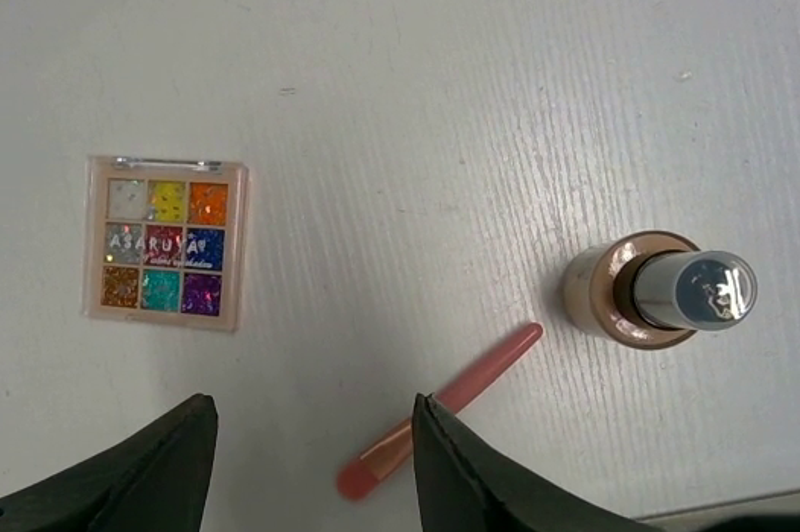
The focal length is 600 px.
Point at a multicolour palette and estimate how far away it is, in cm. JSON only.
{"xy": [166, 216], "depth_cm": 26.0}
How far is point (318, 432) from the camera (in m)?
0.256
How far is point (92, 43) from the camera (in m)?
0.262
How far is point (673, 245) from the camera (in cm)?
17.8
